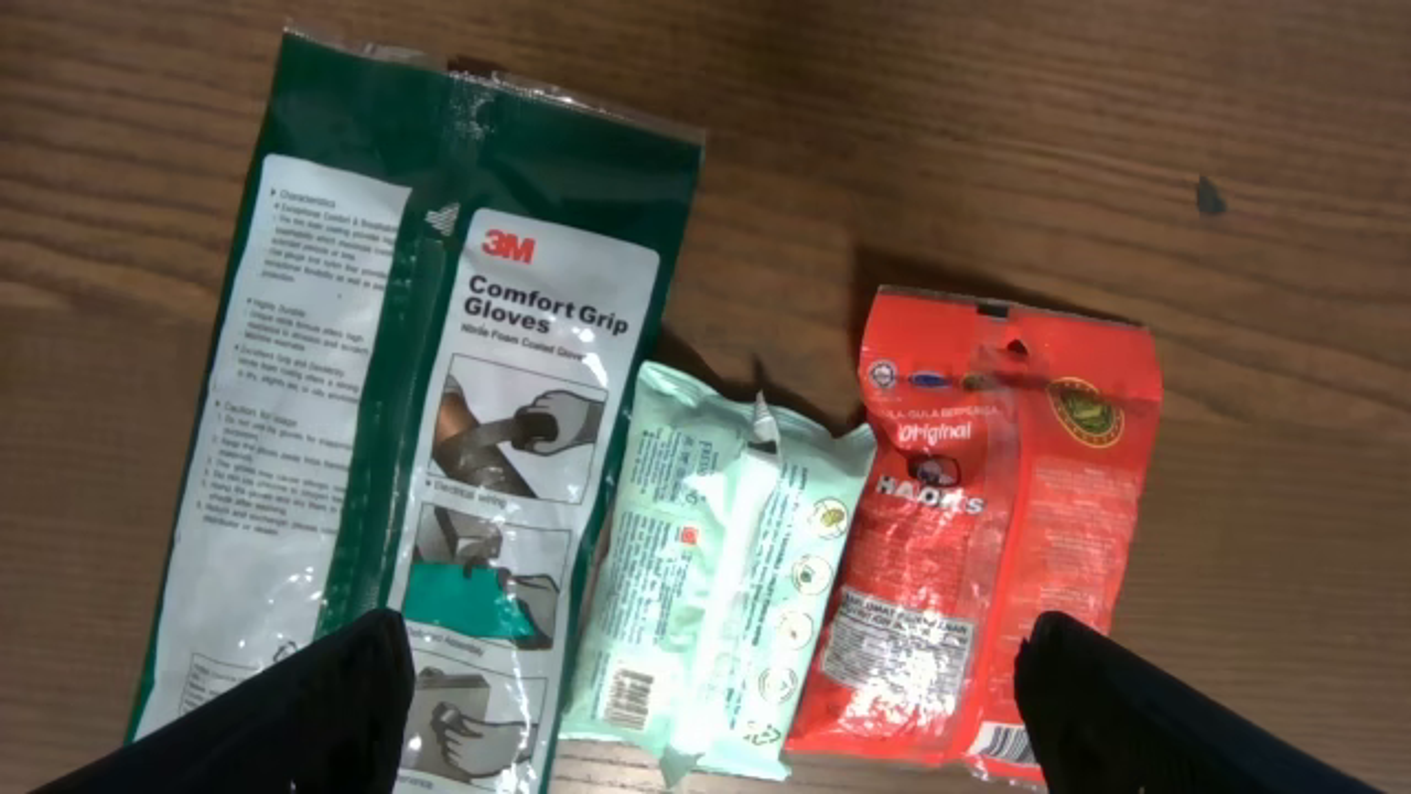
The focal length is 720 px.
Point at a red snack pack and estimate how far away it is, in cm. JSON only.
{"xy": [1010, 389], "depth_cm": 23.2}
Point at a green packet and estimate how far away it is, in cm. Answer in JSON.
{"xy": [741, 481], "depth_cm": 22.5}
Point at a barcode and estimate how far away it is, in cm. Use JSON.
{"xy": [629, 693], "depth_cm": 23.0}
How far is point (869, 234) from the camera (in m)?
0.252
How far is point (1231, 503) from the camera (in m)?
0.270
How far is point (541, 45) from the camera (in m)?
0.239
